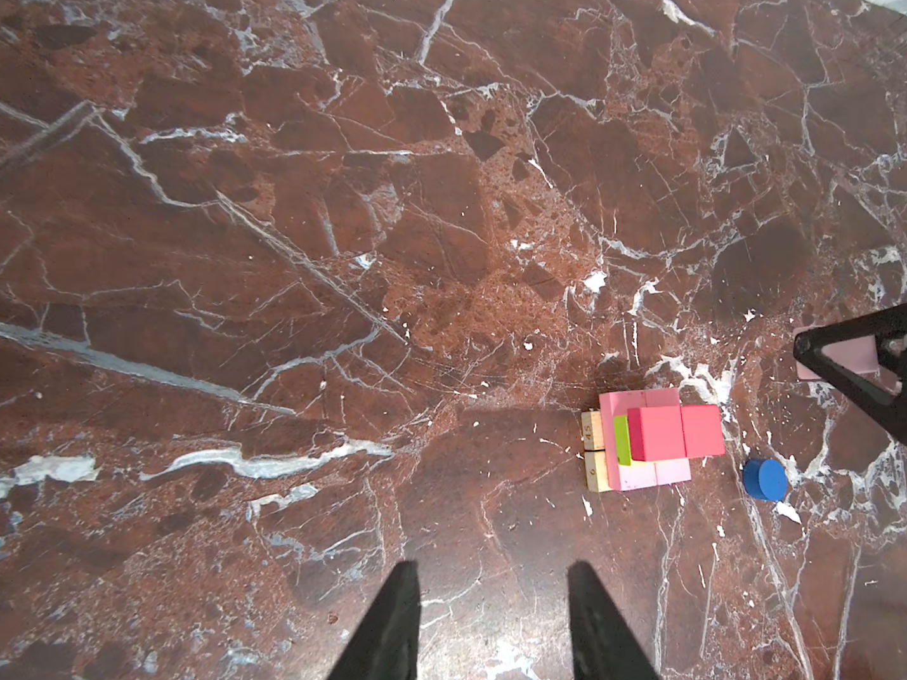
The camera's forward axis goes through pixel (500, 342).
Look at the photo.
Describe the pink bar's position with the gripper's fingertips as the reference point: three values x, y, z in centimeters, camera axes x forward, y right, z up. (14.8, 19.7, 4.5)
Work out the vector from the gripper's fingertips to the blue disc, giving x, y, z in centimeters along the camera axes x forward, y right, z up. (24.2, 20.7, -4.7)
